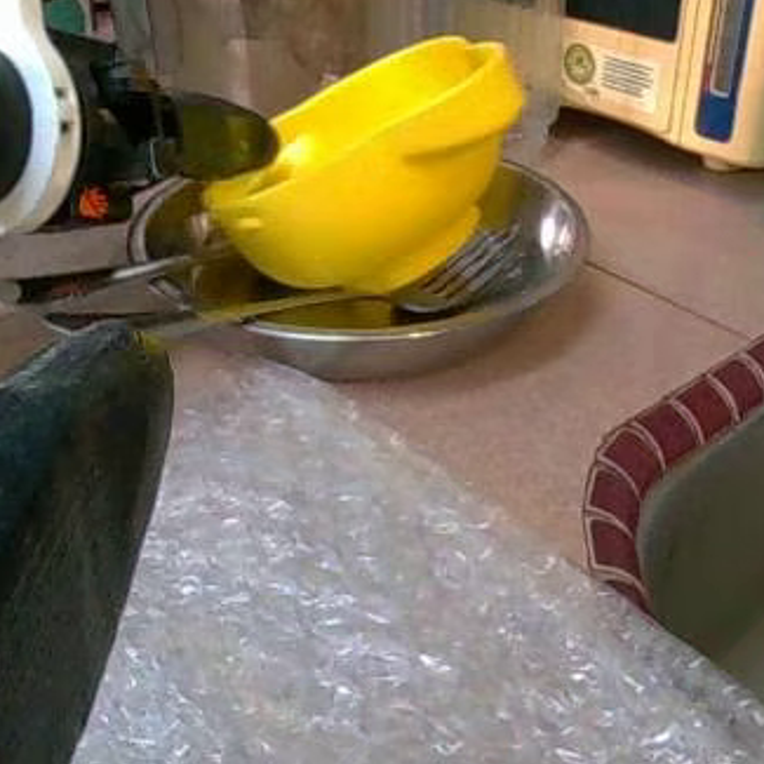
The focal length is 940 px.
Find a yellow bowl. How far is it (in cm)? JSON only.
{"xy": [386, 165], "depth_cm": 28.4}
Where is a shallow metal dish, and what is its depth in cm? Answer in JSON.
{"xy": [349, 342], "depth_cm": 28.3}
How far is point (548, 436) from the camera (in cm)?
27.6
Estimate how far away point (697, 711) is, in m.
0.174
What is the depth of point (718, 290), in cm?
35.2
